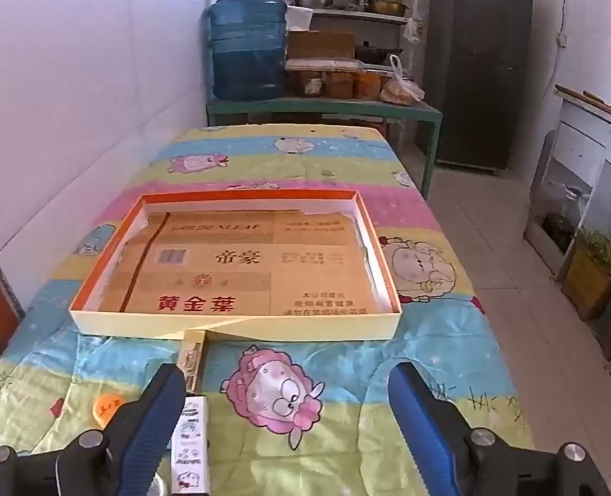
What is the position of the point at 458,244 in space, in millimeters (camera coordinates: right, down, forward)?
(663, -24, 1391)

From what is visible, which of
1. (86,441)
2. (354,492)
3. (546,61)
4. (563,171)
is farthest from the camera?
(546,61)

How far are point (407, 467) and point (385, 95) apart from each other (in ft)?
3.856

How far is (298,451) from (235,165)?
515 mm

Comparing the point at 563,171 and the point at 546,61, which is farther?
the point at 546,61

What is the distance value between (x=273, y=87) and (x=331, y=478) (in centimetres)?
115.0

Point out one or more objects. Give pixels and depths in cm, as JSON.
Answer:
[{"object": "lighter", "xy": [191, 446], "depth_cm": 19.5}]

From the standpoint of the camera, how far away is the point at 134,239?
0.402m

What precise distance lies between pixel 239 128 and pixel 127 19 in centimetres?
40.8

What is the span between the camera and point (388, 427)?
22.5cm

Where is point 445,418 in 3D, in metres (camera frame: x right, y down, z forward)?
(0.037, 0.043, 0.076)

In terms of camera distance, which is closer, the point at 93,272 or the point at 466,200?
the point at 93,272

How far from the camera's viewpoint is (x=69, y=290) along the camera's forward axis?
326 millimetres

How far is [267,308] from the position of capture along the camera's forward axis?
321 millimetres

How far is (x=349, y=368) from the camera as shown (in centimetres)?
26.8

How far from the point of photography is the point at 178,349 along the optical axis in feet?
0.897

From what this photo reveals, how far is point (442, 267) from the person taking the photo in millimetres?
385

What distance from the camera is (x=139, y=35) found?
536 mm
